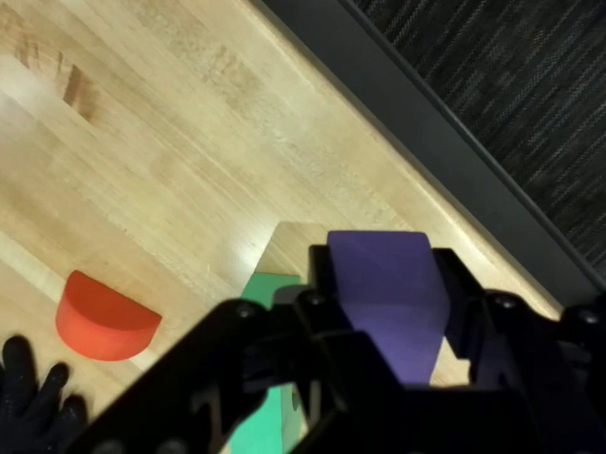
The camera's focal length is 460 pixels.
<question>Need depth of the red half-round block located at <108, 321> from the camera.</question>
<answer>0.348 meters.</answer>
<question>Need depth of the black glove located at <14, 404> from the camera.</question>
<answer>0.429 meters.</answer>
<question>Need depth of the purple block located at <389, 283> from the camera.</question>
<answer>0.147 meters.</answer>
<question>Need depth of pixel <436, 253> from the camera.</question>
<answer>0.162 meters.</answer>
<question>Need depth of pixel <551, 152> from the camera.</question>
<answer>1.259 meters.</answer>
<question>Need depth of pixel <81, 333> from the camera.</question>
<answer>0.346 meters.</answer>
